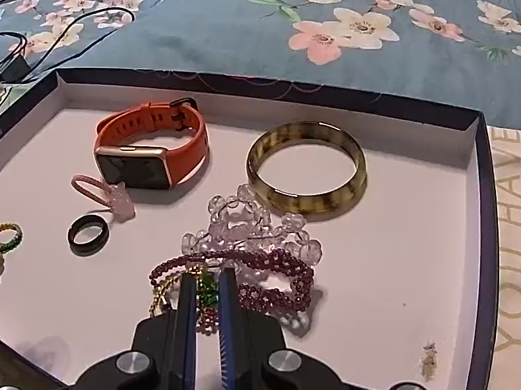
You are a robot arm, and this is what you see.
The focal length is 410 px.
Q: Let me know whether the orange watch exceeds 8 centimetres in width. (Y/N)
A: N.
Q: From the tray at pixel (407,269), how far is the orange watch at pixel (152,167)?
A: approx 13.4 centimetres
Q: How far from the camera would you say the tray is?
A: 15.7 centimetres or so.
